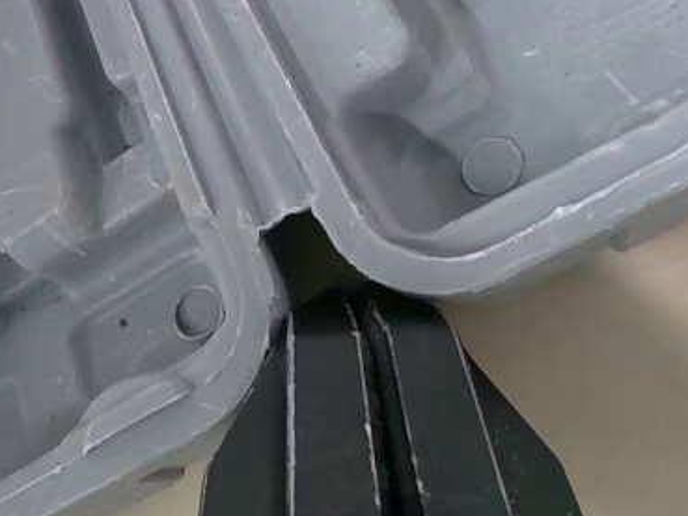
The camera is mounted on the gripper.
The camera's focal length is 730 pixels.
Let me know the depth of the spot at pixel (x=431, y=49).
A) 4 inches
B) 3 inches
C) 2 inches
A)

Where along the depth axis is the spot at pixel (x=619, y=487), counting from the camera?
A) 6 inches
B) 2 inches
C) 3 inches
C)

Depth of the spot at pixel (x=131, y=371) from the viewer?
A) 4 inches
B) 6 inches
A)

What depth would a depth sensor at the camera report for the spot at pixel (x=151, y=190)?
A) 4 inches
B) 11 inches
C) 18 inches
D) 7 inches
A)

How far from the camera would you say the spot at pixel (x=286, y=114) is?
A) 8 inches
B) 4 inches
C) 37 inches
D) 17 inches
B)

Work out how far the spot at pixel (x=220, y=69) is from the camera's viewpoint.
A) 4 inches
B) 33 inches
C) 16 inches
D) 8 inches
A)

